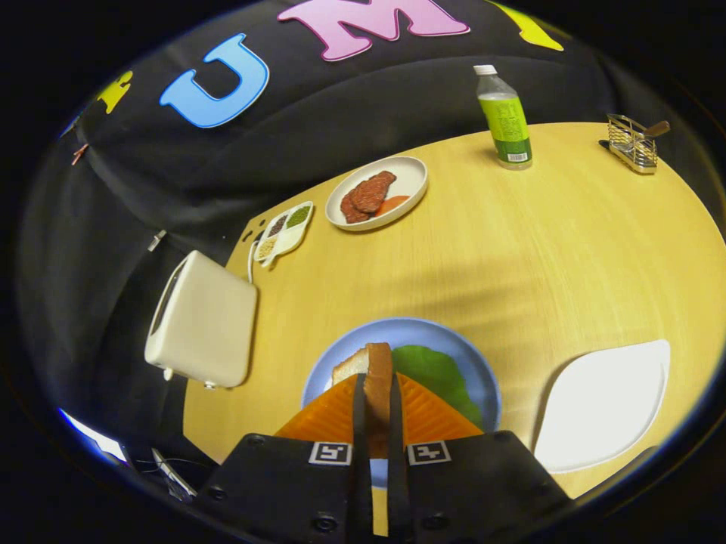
(1) What's the depth to pixel [259, 423], in millimetres? A rough figure will do.
Solution: about 261 mm
(2) distance camera pixel [507, 155]
Answer in millimetres. A rough figure will do.
Solution: about 291 mm
(3) Looking at this photo, what's the depth of pixel [542, 280], in millimetres? A rough figure will do.
Solution: about 200 mm
(4) Figure out whether pixel [372, 117] or pixel [363, 313] is nearer the camera.
Solution: pixel [363, 313]
(5) From this vantage point, how far off is pixel [355, 298], in millimetres? A rough figure will do.
Solution: about 315 mm
